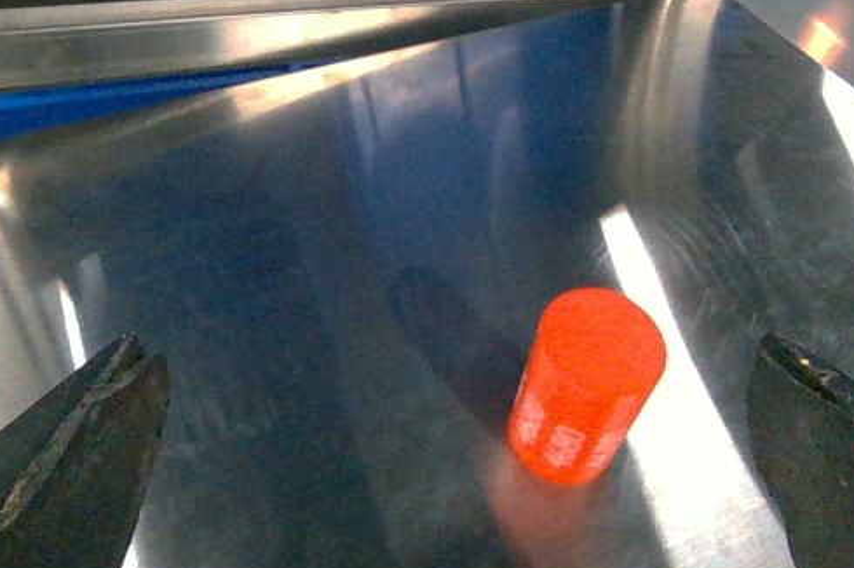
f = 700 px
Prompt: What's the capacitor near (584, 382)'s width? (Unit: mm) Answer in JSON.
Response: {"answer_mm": 44}

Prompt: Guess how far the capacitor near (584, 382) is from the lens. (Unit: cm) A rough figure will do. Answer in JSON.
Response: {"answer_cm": 25}

